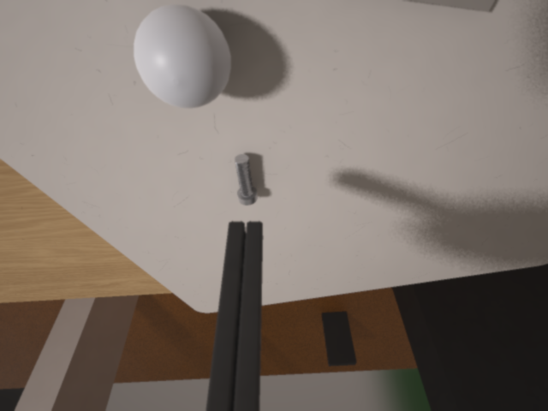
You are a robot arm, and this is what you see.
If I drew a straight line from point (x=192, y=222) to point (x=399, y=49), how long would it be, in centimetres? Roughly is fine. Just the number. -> 16
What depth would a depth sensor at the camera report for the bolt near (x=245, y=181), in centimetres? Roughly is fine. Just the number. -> 17
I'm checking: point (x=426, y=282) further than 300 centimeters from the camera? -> No
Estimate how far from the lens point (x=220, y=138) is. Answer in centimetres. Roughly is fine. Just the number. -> 15
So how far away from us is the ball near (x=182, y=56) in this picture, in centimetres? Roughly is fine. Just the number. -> 9
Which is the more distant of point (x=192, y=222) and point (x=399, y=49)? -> point (x=192, y=222)
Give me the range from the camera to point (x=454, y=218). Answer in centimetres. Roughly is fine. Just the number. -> 21
